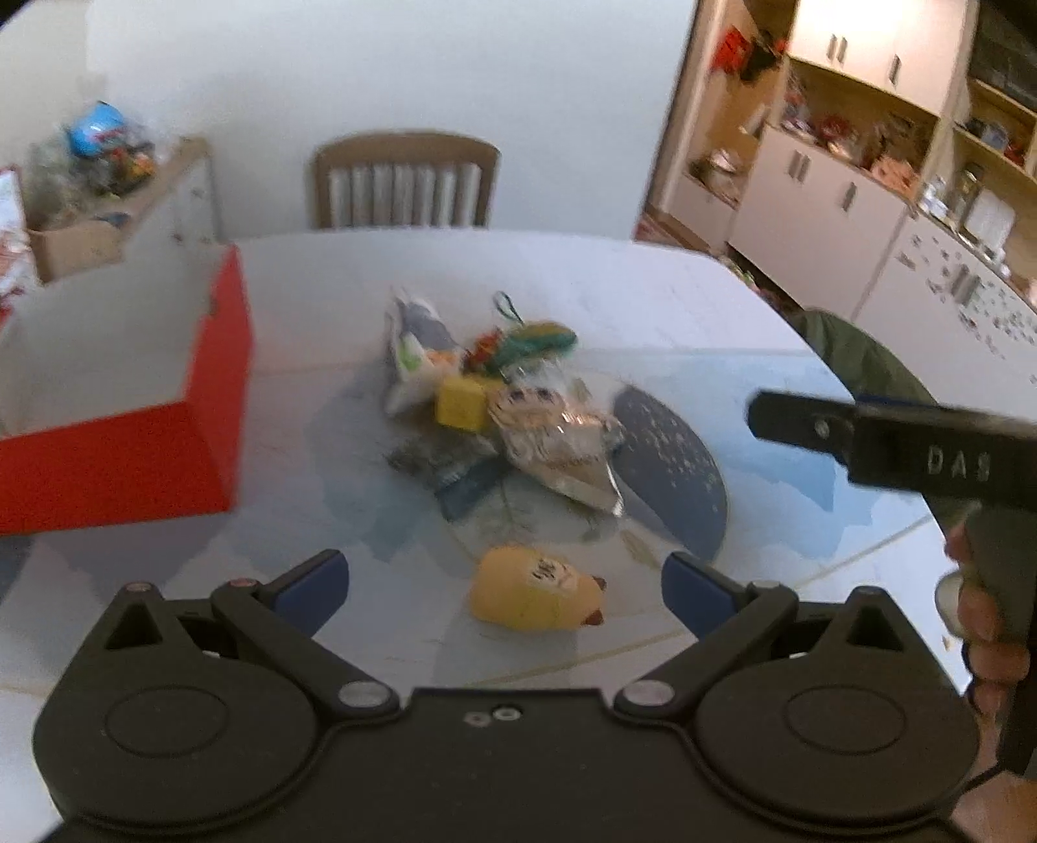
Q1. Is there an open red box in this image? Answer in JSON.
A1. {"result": true}

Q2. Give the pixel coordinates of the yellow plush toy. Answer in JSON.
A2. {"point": [533, 590]}

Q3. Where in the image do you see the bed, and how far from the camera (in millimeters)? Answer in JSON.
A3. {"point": null, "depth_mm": null}

